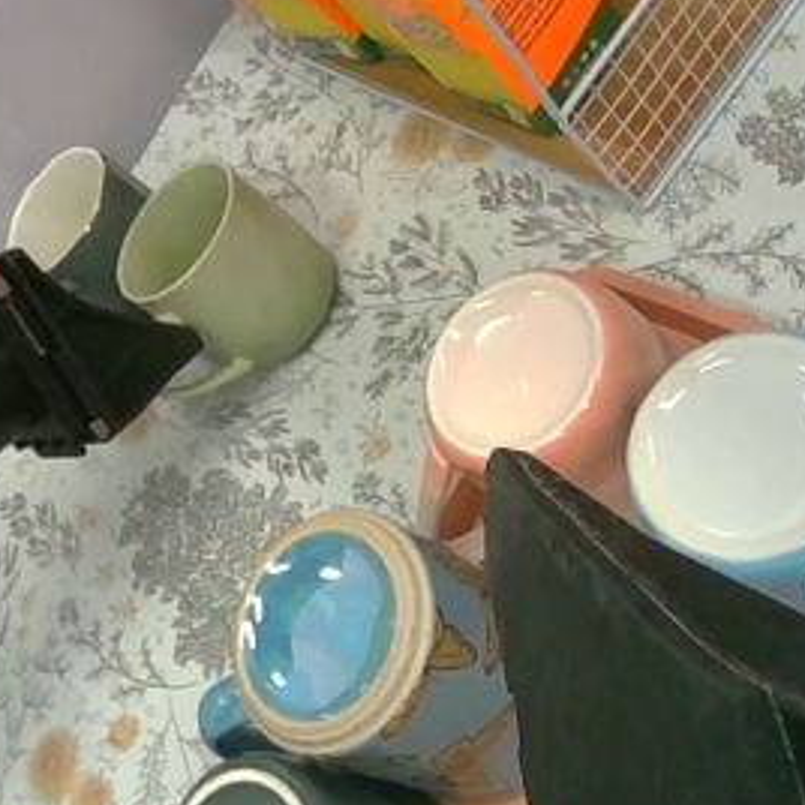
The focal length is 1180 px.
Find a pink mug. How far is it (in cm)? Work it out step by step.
Position in the image: (548, 364)
Endpoints: (429, 399), (633, 413)
Size in pixels = sqrt((633 - 429)^2 + (413 - 399)^2) = 204 px
True size: about 7.4 cm
Distance = focal length * true size / size in pixels = 1180 * 7.4 / 204 = 42.8 cm
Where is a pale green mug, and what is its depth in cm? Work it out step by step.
Position in the image: (214, 259)
Endpoints: (174, 179), (275, 364)
Size in pixels = sqrt((275 - 174)^2 + (364 - 179)^2) = 211 px
True size: about 11.5 cm
Distance = focal length * true size / size in pixels = 1180 * 11.5 / 211 = 64.3 cm
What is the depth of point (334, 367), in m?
0.630
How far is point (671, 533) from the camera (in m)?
0.355
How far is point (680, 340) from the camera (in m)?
0.474
